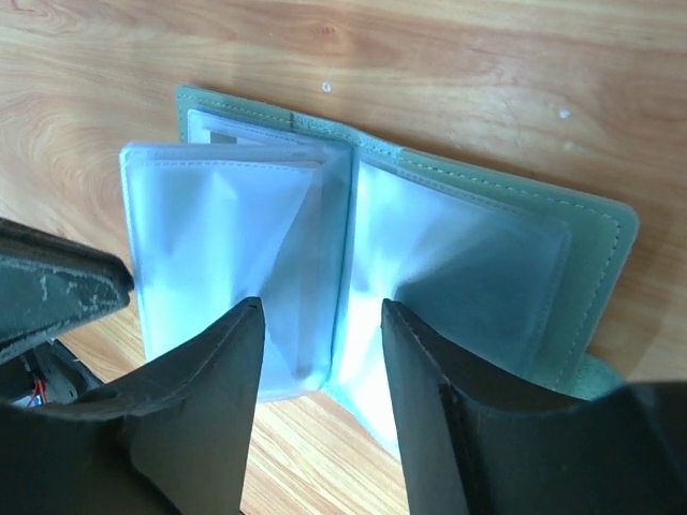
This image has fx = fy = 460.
So how far away from us is pixel (388, 462) in this picture in centimetres? Digits only.
=> 18
camera to pixel (428, 273) distance pls
Give it in centimetres. Digits only.
=> 14
For this image, determine the depth of pixel (421, 271). Give it in centimetres. Digits only.
=> 14
Give me the range from the camera to pixel (394, 112). Give it in centimetres. Digits only.
=> 13
How far is pixel (645, 83) from me, looking through this camera in centimetres? Digits only.
=> 10
Depth reading at pixel (25, 147) in centimetres? Digits only.
=> 29
Estimate the distance between the camera and pixel (342, 133). Give it in centimetres. Digits only.
=> 14
